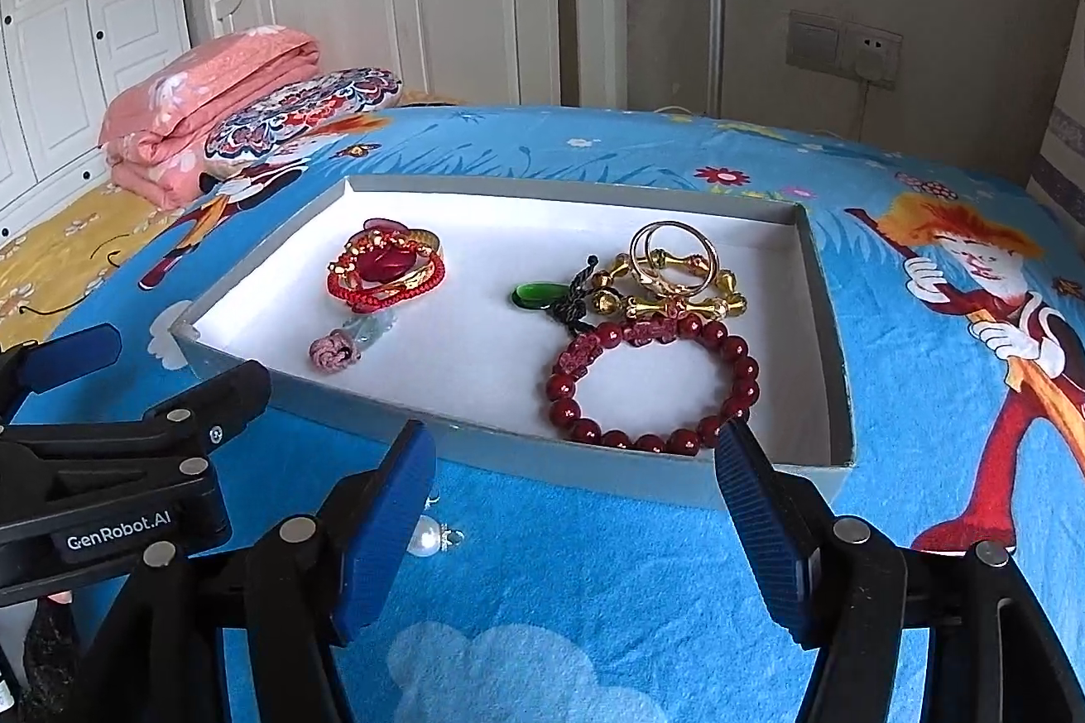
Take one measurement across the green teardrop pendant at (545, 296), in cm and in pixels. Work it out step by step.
Physical size ≈ 2.6 cm
Endpoints: (511, 296), (565, 296)
Size in pixels = 565 − 511 = 54 px
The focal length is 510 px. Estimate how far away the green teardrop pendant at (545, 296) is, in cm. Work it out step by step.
Distance = focal length × physical size / size in pixels = 510 × 2.6 / 54 = 24.6 cm
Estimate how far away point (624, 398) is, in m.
0.199
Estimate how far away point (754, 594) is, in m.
0.133
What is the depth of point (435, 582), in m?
0.141
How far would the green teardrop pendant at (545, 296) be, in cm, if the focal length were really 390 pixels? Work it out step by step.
Distance = focal length × physical size / size in pixels = 390 × 2.6 / 54 = 18.8 cm
